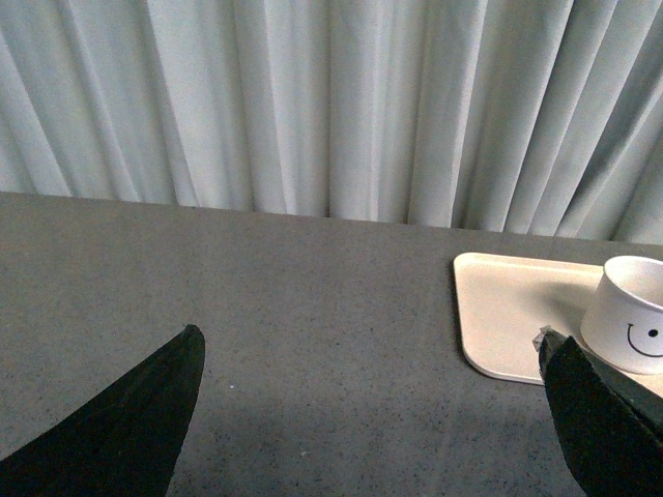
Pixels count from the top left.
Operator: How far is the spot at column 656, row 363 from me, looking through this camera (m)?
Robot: 0.379 metres
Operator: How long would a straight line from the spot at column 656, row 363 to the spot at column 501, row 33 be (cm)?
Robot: 42.1 centimetres
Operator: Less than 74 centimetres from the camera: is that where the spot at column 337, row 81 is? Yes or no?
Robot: yes
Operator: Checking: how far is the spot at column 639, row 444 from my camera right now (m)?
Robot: 0.070 metres
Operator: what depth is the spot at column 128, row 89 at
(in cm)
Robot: 64.3 centimetres
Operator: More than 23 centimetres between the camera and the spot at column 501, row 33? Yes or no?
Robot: yes
